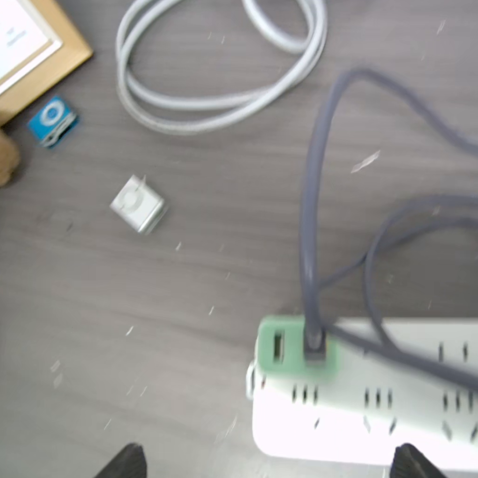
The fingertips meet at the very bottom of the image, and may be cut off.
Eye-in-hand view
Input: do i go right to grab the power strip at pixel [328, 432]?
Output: yes
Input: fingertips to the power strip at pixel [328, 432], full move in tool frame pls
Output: right by 3.0 cm, down by 6.5 cm and forward by 6.1 cm
